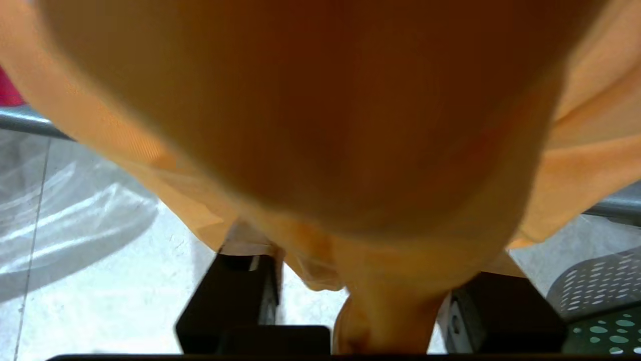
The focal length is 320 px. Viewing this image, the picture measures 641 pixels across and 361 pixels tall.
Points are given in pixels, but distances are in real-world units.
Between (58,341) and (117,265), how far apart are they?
0.140 meters

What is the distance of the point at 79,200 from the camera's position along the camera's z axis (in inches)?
17.82

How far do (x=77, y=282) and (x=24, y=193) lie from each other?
145 millimetres

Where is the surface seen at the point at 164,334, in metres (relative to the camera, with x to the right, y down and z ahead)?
(-0.223, 0.222, 0.461)

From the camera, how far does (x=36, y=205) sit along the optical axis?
45.2 centimetres

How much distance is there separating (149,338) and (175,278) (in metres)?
0.097

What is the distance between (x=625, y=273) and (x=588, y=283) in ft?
0.186

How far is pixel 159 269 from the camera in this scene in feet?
1.502

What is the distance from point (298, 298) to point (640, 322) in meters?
0.471

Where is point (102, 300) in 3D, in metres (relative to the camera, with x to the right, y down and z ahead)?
(-0.309, 0.173, 0.458)

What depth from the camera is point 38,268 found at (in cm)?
45.5

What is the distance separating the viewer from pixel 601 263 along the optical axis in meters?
0.463

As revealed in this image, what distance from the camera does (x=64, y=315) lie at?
458mm

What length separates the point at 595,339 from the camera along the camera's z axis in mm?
424

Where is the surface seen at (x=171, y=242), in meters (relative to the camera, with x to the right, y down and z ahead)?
(-0.209, 0.089, 0.457)

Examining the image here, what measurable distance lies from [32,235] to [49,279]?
6.6 centimetres

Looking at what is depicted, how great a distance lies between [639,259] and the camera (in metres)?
0.464

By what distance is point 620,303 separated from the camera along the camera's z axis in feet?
1.520
